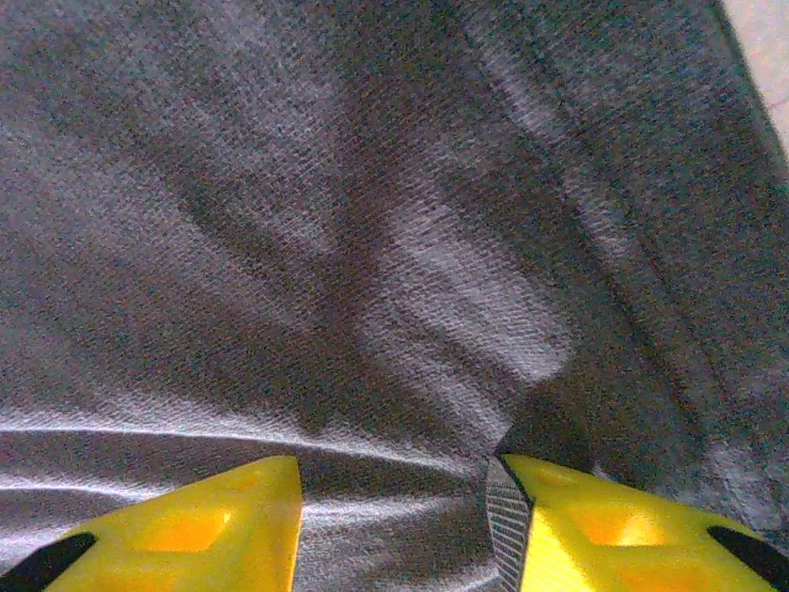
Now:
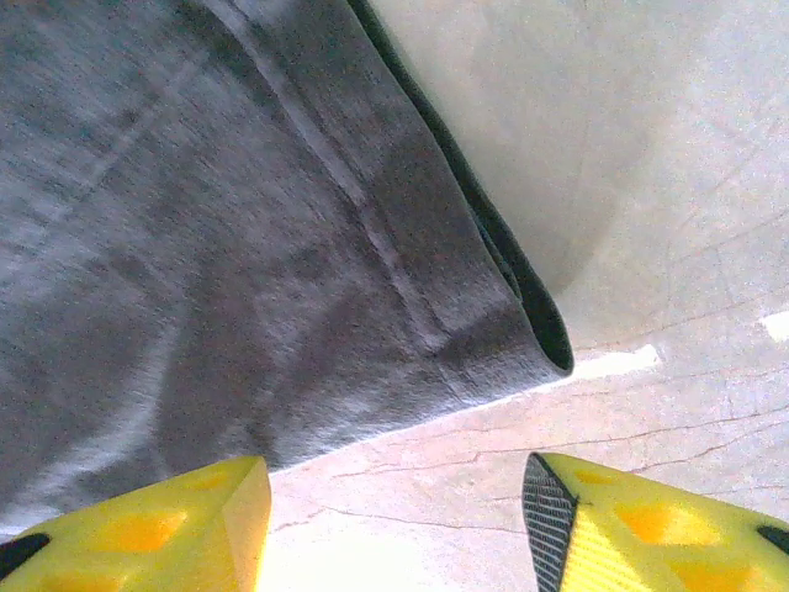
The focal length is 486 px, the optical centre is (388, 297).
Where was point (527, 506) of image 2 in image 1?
on the gripper
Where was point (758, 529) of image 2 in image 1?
on the gripper
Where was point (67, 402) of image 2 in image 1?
hidden
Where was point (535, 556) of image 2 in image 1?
on the gripper
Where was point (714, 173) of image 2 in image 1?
out of view
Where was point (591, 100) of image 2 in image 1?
out of view
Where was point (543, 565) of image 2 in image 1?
on the gripper
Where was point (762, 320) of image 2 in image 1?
out of view
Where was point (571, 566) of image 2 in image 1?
on the gripper
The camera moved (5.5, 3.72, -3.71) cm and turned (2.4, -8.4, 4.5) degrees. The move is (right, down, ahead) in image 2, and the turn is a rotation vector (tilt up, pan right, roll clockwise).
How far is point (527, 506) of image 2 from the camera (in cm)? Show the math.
Same point in image 1: it moves with the camera, so can't triangulate
Depth ≈ 9.2 cm
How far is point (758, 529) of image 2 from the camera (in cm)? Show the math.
Same point in image 1: it moves with the camera, so can't triangulate
Depth ≈ 6.2 cm
